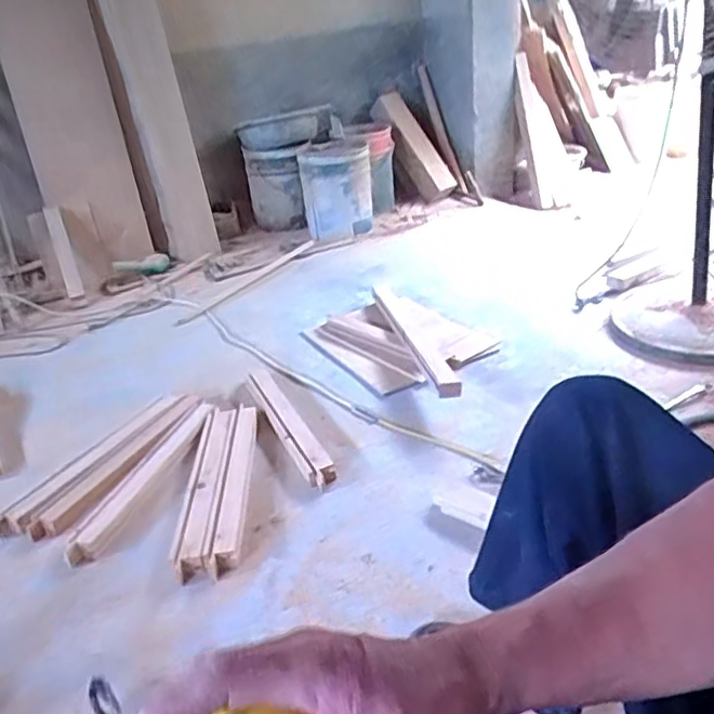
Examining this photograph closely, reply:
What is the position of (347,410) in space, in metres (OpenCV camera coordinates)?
(-0.022, 0.128, 1.586)

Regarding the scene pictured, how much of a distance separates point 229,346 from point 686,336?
1.22 metres

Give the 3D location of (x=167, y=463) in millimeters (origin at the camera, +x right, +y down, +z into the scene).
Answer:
(-412, 231, 1445)

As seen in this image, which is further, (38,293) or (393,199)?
(393,199)

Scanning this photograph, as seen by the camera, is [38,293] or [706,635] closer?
[706,635]

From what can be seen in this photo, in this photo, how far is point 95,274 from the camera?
7.792ft

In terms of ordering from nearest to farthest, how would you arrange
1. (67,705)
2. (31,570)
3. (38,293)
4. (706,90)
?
(67,705) < (31,570) < (706,90) < (38,293)

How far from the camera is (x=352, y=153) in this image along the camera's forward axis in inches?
98.29

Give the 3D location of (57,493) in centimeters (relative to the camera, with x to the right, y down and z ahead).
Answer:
(-61.2, 28.0, 136.2)

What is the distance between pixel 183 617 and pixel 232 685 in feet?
2.99

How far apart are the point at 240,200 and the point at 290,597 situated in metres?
1.83

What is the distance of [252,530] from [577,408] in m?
0.83

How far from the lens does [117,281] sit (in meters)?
2.37

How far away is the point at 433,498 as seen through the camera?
1326mm

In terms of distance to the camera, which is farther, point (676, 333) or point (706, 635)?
point (676, 333)

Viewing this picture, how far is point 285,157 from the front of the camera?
245.7 centimetres

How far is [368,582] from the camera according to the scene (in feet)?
3.76

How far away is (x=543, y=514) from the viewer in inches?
24.55

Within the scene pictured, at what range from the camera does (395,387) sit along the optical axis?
1671 millimetres

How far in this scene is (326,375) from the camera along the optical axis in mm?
1755

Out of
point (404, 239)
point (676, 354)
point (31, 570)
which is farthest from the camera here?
point (404, 239)

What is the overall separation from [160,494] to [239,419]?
265mm

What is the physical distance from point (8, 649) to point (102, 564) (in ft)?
0.67
